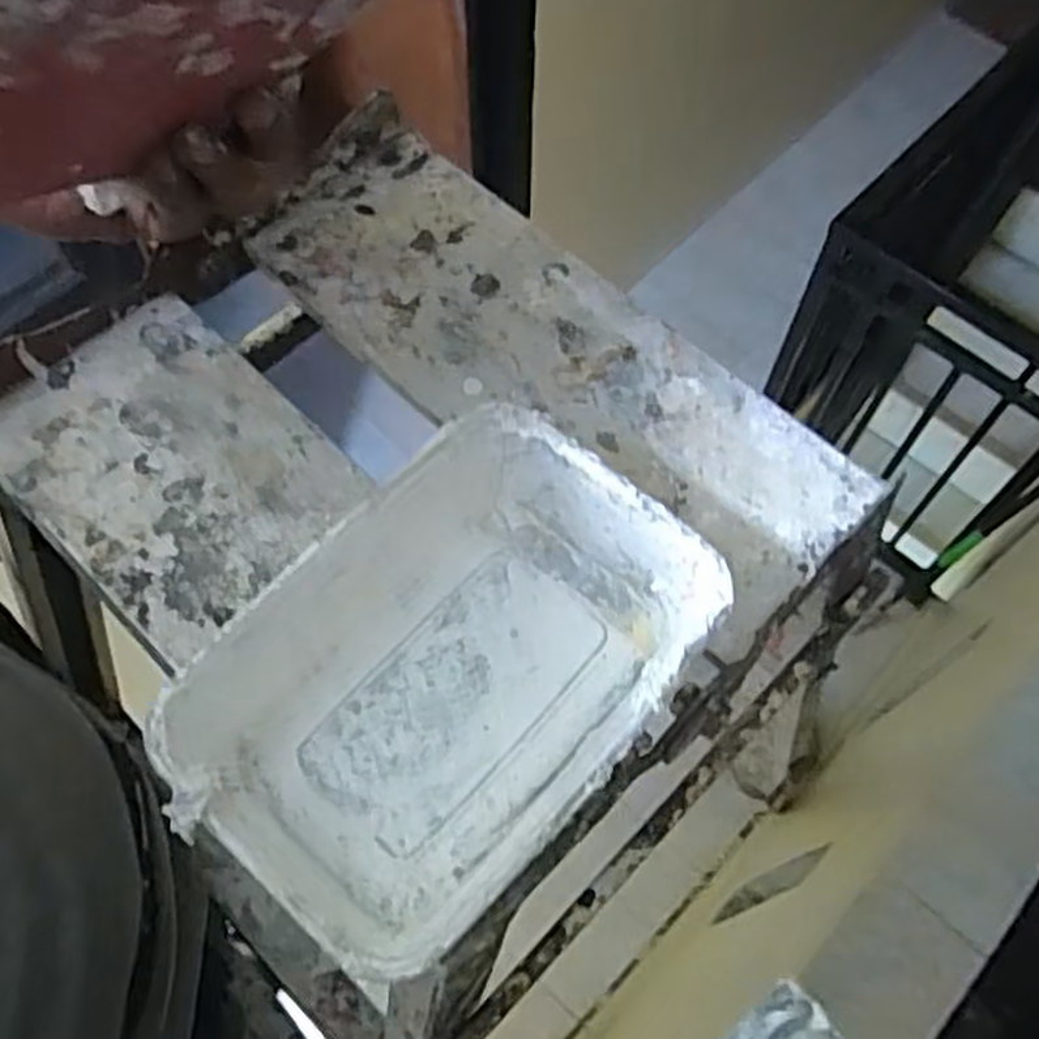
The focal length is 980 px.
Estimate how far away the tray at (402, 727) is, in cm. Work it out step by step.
Edges: (622, 477), (251, 875)
Physical size ≈ 18.3 cm
Size in the image = √((622 - 251)² + (875 - 477)²) = 544 px
Distance = focal length × physical size / size in the image = 980 × 18.3 / 544 = 33.0 cm
